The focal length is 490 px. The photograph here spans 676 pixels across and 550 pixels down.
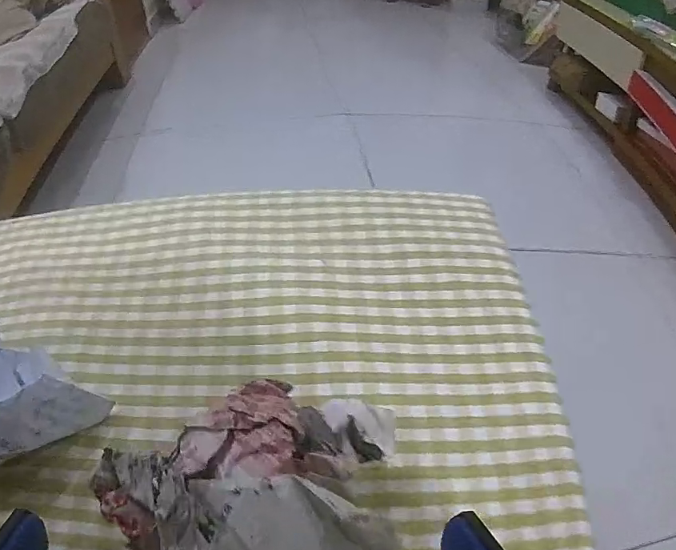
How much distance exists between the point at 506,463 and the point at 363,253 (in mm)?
122

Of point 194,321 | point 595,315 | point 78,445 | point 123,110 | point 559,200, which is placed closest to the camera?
point 78,445

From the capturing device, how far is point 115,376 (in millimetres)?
187

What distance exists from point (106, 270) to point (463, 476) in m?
0.195

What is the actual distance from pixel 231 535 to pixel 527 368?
0.481 feet

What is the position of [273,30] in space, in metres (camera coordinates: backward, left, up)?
(-2.048, 0.238, 1.130)

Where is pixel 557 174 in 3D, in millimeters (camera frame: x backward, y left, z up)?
(-1197, -582, 286)

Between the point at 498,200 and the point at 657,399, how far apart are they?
55.0 cm

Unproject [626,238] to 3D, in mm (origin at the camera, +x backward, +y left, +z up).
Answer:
(-1030, -689, 120)

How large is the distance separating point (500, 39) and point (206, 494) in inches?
92.99

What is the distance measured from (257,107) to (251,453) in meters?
1.413

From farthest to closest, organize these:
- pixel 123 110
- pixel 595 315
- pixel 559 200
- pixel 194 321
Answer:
pixel 123 110
pixel 559 200
pixel 595 315
pixel 194 321

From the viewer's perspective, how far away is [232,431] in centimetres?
11.5

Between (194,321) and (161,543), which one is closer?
(161,543)

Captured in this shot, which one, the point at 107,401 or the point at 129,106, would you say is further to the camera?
the point at 129,106

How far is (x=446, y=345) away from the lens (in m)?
0.206

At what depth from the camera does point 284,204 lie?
27.2 centimetres

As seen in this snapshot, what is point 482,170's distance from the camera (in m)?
1.172

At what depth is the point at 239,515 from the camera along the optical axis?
0.336 ft

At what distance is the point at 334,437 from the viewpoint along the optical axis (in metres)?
0.127

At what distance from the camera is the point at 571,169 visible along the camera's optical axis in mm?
1227

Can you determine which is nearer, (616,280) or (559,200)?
(616,280)

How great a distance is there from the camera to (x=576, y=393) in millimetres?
723
